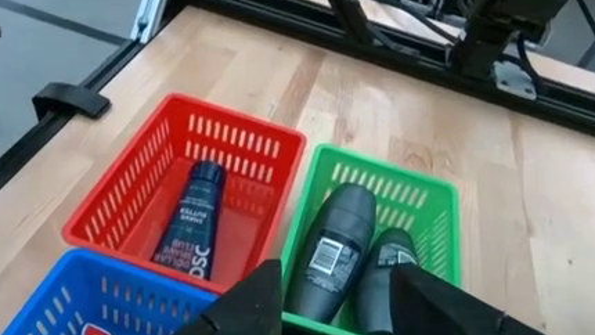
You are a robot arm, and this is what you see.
The image puts the dark blue tube at 188,212 at a depth of 31.2 centimeters.
Along the camera's viewing axis, the spot at pixel 479,224 is 40.3 centimeters out.
Of the spot at pixel 122,58 and the spot at pixel 65,53, the more remote from the camera is the spot at pixel 65,53.
